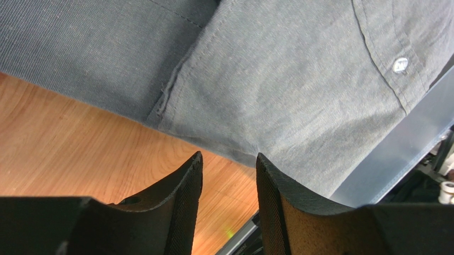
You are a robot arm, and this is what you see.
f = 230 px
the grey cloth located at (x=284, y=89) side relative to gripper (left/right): right
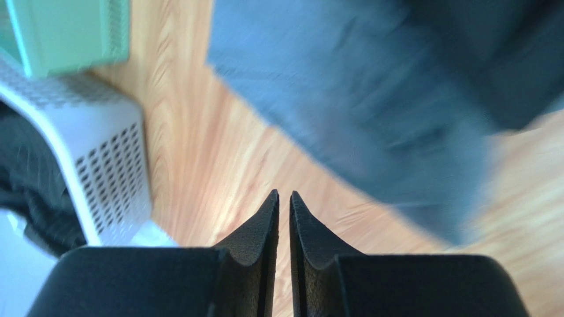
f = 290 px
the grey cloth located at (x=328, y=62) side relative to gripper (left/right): right
